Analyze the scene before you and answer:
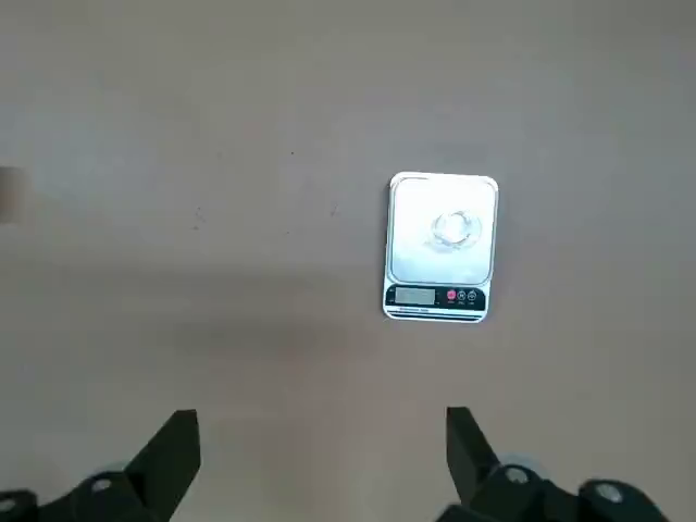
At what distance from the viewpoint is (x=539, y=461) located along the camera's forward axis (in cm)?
63.2

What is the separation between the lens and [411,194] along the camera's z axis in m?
0.563

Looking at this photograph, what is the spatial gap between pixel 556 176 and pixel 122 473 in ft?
2.026

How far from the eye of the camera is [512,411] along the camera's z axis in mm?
624

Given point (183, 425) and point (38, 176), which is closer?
point (183, 425)

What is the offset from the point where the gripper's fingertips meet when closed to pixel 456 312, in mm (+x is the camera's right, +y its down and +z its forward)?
(158, 15, 435)

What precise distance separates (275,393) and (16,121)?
53.5 centimetres

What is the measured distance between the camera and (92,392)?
2.073ft

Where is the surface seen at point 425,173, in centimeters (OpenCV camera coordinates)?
(10.3, -12.0, 56.7)

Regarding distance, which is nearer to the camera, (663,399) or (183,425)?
(183,425)

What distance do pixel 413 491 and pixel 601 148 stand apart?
571 mm

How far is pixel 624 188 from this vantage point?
585 mm

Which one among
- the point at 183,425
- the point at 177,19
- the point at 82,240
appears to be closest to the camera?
the point at 183,425

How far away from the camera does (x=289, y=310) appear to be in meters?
0.613

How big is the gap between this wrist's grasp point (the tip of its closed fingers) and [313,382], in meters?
0.487

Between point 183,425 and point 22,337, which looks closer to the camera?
point 183,425

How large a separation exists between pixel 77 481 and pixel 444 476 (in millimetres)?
565

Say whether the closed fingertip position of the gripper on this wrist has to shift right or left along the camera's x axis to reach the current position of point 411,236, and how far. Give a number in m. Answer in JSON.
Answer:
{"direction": "right", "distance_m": 0.093}

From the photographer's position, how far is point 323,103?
58.0 cm

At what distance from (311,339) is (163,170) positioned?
322 mm

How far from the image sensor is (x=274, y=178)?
23.36 inches

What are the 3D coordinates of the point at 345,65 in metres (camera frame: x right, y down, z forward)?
(-0.006, -0.270, 0.574)

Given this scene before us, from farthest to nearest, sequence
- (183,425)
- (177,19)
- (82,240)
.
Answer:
(82,240), (177,19), (183,425)

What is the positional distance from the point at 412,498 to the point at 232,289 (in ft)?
1.379

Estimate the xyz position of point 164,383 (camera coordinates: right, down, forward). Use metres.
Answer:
(-0.277, 0.181, 0.629)

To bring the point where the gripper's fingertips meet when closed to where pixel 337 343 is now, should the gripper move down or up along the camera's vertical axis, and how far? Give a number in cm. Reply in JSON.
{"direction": "down", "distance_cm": 6.3}

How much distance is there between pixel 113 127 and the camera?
0.589 m
